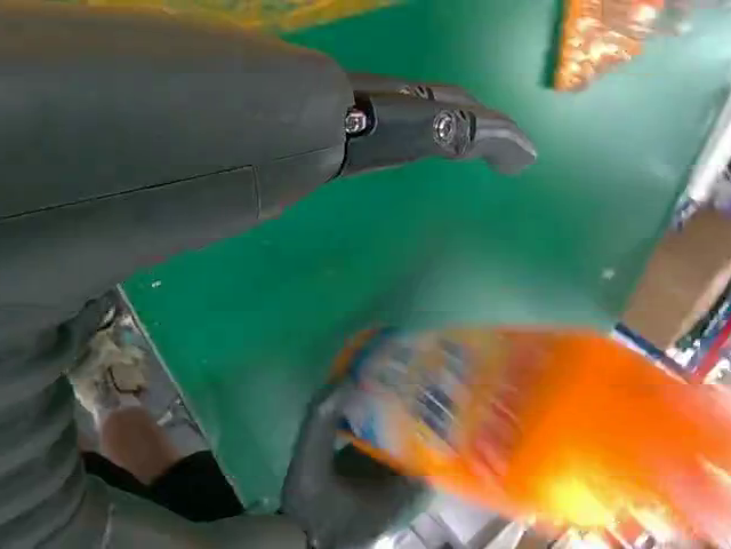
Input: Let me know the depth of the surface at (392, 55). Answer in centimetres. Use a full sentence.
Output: The surface at (392, 55) appears at a camera distance of 27.5 cm.
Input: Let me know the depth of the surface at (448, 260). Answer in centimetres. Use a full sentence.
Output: The surface at (448, 260) appears at a camera distance of 43.0 cm.
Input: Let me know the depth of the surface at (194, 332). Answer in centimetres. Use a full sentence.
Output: The surface at (194, 332) appears at a camera distance of 31.0 cm.
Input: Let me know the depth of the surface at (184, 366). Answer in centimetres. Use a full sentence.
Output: The surface at (184, 366) appears at a camera distance of 32.1 cm.
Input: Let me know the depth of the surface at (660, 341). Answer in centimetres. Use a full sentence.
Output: The surface at (660, 341) appears at a camera distance of 85.0 cm.
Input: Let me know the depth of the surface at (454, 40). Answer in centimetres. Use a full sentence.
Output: The surface at (454, 40) appears at a camera distance of 29.5 cm.
